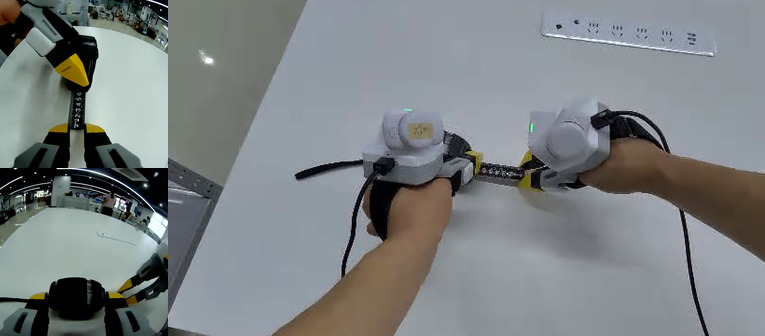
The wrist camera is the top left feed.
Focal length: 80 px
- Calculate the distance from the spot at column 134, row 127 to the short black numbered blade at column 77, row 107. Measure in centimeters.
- 11.9 centimeters
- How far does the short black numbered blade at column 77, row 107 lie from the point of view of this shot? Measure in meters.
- 0.129 meters
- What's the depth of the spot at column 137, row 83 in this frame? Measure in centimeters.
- 18.5 centimeters
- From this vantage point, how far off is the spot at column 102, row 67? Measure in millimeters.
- 201 millimeters
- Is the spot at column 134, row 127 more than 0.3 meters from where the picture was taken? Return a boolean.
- False
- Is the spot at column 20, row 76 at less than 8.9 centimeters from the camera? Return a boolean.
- False
